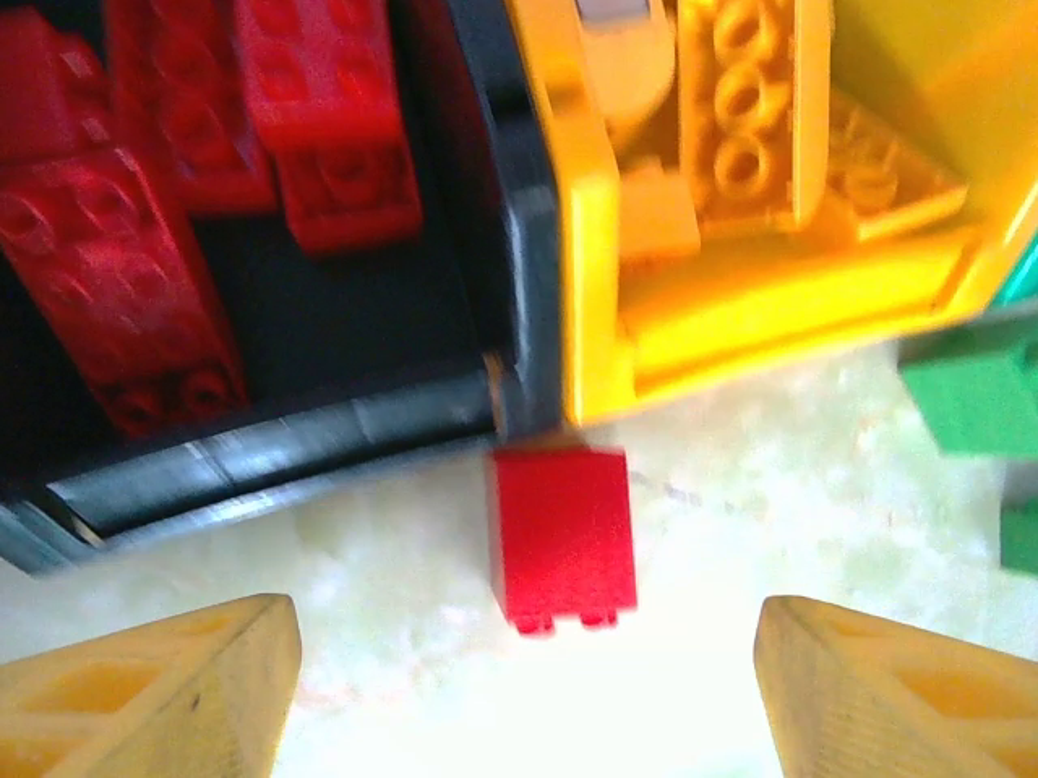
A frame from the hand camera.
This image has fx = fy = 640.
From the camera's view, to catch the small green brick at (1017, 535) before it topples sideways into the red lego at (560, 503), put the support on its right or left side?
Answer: left
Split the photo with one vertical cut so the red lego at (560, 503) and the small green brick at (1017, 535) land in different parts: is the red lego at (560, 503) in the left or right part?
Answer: left
